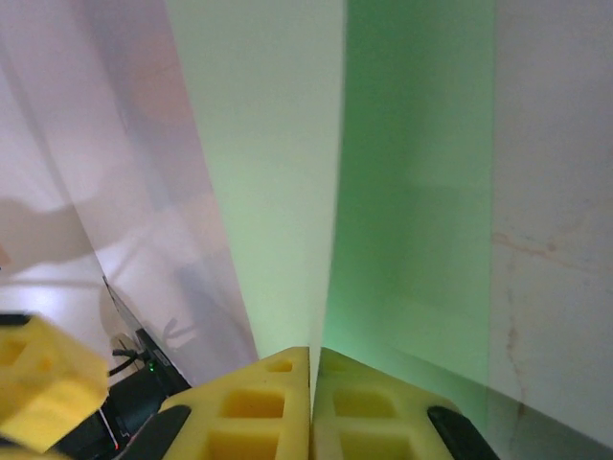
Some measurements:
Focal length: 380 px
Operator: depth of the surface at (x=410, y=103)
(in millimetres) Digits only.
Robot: 66
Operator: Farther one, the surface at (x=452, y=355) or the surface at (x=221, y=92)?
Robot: surface at (x=221, y=92)
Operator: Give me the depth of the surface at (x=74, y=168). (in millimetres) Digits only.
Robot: 454
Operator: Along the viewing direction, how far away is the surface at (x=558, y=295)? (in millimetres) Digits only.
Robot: 57
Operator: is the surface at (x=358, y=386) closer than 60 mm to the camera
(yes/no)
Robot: No.
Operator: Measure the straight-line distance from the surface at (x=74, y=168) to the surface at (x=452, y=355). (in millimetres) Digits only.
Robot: 498
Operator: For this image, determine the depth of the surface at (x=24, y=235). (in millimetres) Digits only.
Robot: 594
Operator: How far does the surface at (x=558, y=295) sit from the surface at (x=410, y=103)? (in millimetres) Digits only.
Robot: 39
